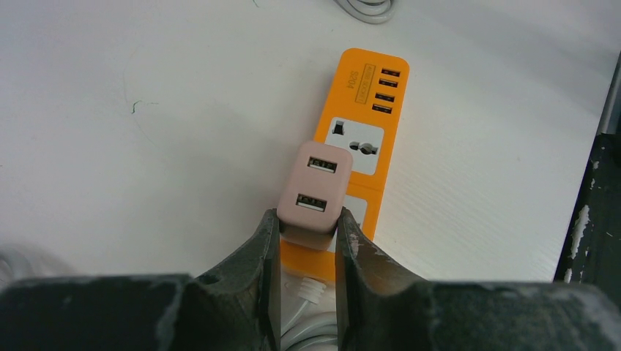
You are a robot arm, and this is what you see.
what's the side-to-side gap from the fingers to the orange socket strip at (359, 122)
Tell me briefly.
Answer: Just about 30 millimetres right.
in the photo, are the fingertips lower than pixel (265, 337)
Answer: No.
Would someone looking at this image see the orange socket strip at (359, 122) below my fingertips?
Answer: No.
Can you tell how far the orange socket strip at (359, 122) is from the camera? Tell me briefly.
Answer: About 197 millimetres from the camera.
